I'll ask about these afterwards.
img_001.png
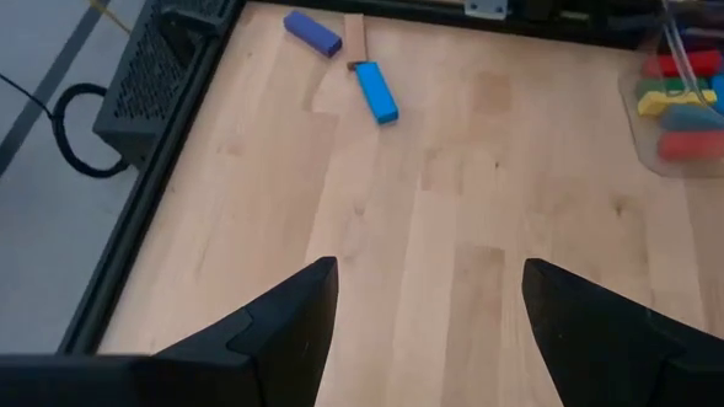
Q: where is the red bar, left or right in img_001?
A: Right.
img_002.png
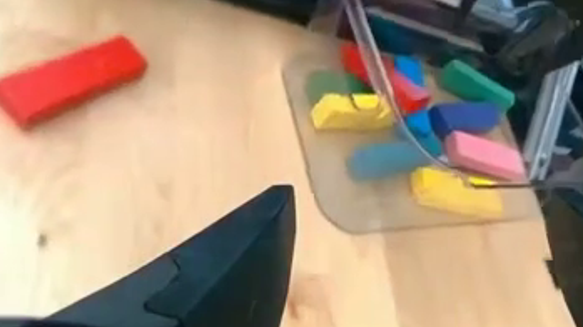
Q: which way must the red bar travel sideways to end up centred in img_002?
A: Right.
